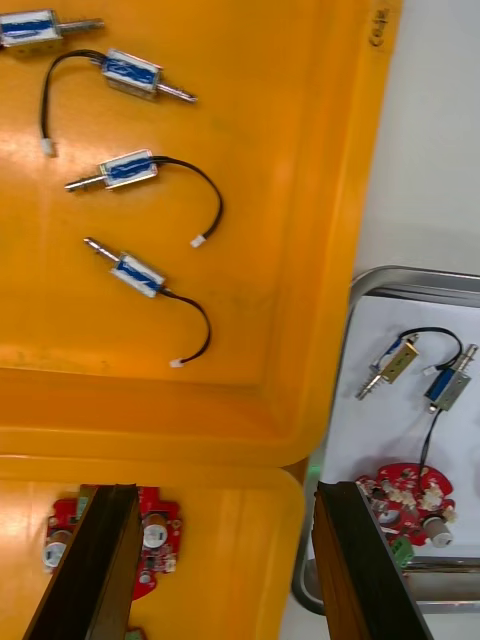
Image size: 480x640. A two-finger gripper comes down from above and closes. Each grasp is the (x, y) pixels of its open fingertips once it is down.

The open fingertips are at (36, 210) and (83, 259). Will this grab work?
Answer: No

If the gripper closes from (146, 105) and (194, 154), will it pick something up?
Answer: No

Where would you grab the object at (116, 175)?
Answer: [[135, 136], [143, 205]]

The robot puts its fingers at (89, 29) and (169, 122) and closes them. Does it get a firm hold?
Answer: No

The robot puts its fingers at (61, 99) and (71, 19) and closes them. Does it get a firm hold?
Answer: No

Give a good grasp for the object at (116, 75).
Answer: [[123, 112], [142, 44]]

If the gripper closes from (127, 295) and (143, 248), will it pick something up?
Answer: Yes

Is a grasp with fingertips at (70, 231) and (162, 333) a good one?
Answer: No

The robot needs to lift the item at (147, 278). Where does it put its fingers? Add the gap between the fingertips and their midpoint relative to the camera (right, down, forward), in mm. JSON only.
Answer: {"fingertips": [[117, 294], [149, 245]], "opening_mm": 37, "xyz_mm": [-61, -25, 246]}

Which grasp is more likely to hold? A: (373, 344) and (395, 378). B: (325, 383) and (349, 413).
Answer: A

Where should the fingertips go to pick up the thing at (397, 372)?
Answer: [[357, 336], [415, 382]]

